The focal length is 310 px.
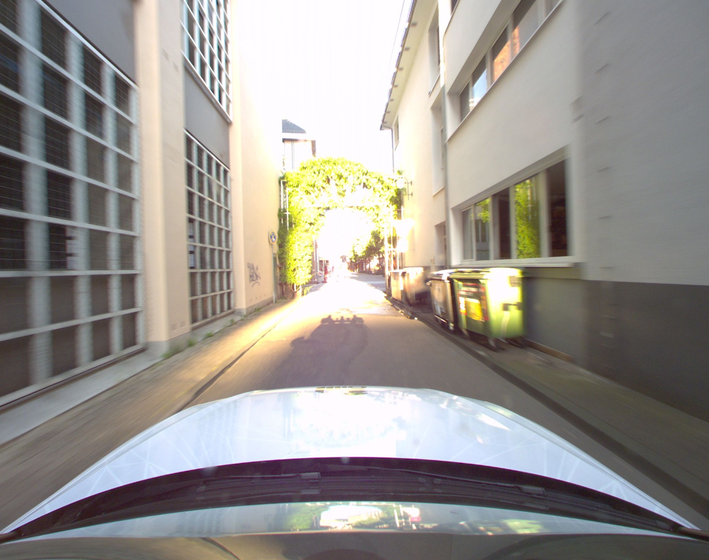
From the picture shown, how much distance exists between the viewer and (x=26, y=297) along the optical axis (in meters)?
3.17

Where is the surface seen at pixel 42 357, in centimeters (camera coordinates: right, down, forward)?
(-342, 83, 325)

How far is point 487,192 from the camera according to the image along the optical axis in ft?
23.3

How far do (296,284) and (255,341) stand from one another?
9.21 metres

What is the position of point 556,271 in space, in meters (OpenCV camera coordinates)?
(2.87, -0.13, 4.65)

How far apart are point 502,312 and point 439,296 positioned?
1.88 metres

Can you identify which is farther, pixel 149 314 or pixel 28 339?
pixel 149 314

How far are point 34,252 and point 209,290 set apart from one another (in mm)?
4505

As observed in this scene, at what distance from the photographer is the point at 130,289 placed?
191 inches

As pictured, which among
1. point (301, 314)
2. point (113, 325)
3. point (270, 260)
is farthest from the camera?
point (270, 260)

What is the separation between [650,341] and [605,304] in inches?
24.1

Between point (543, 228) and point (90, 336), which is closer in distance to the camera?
point (90, 336)

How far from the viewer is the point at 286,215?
1555cm

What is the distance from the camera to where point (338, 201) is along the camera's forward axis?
15.6 meters

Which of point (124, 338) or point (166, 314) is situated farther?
point (166, 314)

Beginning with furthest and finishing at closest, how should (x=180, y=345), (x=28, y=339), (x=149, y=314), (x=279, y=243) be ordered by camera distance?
(x=279, y=243) → (x=180, y=345) → (x=149, y=314) → (x=28, y=339)

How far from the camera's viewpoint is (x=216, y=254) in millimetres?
9361

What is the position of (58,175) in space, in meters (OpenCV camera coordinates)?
(-3.55, -1.23, 3.48)

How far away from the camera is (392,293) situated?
1641cm

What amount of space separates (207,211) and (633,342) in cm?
988

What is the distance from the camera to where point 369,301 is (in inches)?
556

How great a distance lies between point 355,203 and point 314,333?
32.3ft

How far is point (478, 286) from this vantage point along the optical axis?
17.6 feet
